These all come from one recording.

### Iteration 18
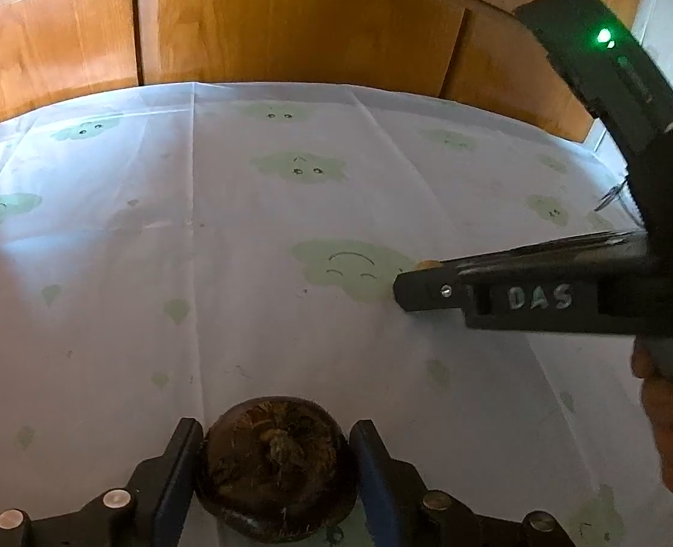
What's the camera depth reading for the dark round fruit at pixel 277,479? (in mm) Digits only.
85
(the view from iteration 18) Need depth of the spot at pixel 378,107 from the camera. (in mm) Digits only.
372

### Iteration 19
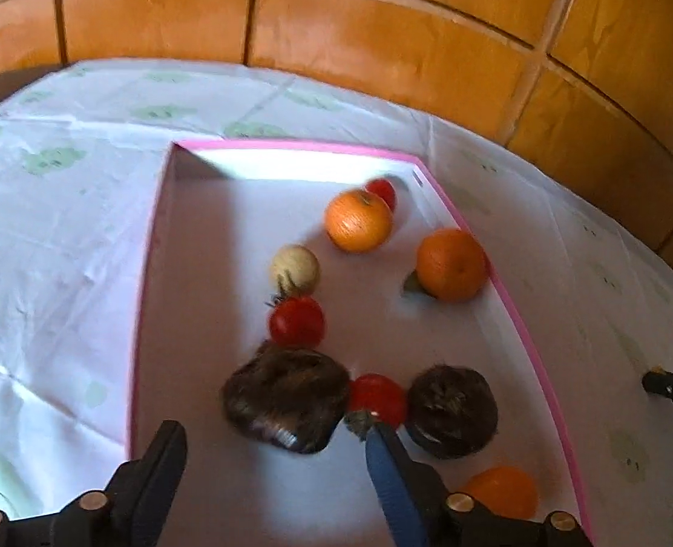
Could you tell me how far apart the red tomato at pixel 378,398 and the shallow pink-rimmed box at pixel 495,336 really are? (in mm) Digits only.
101
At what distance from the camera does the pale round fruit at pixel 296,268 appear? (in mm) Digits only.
176
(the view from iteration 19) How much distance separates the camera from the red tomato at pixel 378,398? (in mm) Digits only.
137

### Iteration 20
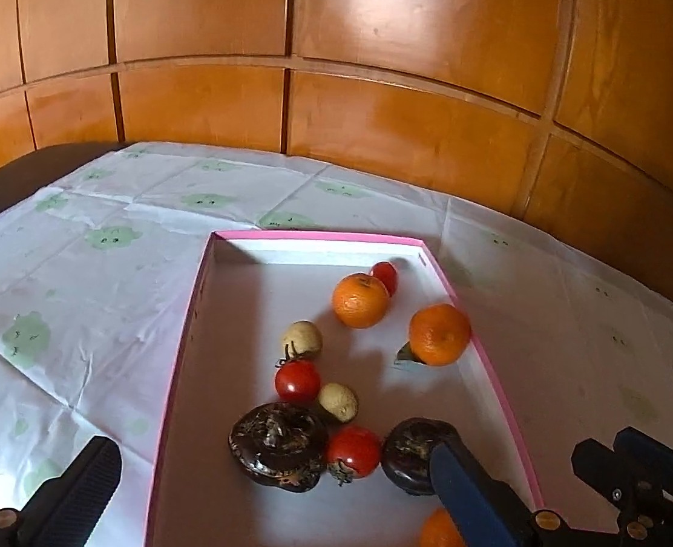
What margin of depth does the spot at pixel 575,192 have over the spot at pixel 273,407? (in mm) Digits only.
298
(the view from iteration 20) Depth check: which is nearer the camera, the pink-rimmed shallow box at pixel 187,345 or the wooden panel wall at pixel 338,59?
pink-rimmed shallow box
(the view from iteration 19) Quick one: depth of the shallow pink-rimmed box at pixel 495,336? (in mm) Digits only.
202
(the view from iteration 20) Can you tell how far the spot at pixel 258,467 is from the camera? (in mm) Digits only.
147
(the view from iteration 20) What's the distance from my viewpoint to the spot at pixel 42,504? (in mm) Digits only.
50
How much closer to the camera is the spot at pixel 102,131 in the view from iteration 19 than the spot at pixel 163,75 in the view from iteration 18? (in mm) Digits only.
61
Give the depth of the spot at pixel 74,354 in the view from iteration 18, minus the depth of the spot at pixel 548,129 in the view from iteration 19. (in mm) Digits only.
-330
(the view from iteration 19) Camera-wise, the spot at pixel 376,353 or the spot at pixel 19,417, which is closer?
spot at pixel 19,417
